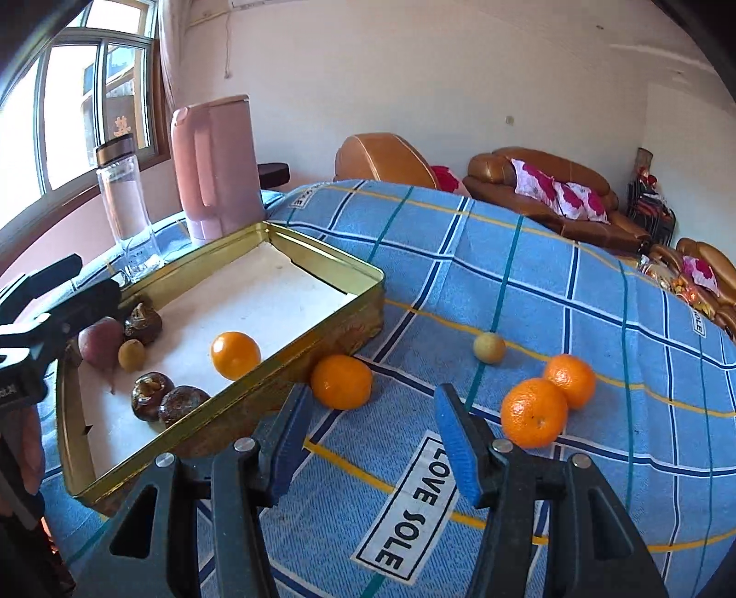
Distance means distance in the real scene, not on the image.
est. distance point (491, 164) to point (455, 145) - 38.4 centimetres
point (577, 299) observed depth - 24.3 centimetres
point (316, 104) depth (from camera) - 176.4 centimetres
camera range gap point (455, 145) over point (330, 259) - 184.7 centimetres
point (376, 347) z distance from camera - 22.8 centimetres
farther target (point (491, 164), point (302, 518)) - Point (491, 164)
